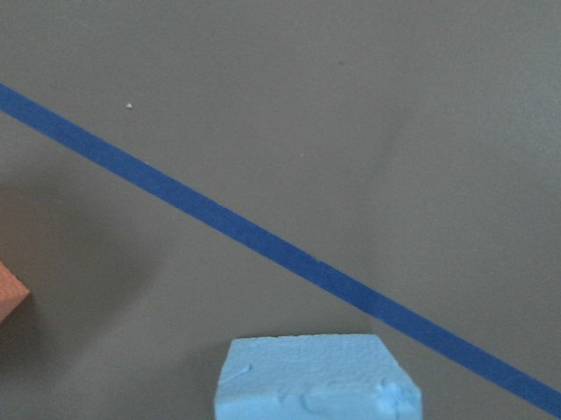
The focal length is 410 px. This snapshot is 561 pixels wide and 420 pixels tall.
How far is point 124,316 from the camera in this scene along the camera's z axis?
0.169 metres

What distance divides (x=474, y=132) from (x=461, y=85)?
0.82 inches

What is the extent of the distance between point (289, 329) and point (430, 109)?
0.110m

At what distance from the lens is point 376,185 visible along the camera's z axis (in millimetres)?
171

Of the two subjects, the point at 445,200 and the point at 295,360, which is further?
the point at 445,200

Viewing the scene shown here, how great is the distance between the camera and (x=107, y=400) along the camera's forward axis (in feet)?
0.555

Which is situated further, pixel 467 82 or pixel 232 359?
pixel 467 82

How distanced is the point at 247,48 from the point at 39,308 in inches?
5.48

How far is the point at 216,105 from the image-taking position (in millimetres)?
170

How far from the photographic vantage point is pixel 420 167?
17.1 centimetres

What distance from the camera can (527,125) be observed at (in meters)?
0.172

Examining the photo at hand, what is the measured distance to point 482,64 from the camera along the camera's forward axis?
17.1 cm

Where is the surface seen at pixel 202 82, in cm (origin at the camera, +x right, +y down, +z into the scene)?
(-3.3, -5.4, 17.0)

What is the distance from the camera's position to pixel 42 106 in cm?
16.9

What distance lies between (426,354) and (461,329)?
1.8 centimetres

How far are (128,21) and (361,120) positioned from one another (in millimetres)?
106

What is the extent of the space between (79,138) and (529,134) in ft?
0.620

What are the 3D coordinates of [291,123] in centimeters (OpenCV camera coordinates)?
(0.5, -3.7, 17.0)

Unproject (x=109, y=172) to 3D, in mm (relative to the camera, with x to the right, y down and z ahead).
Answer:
(-71, -16, 169)

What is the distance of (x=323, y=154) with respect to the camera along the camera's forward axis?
0.171 meters

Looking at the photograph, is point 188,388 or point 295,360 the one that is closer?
point 295,360
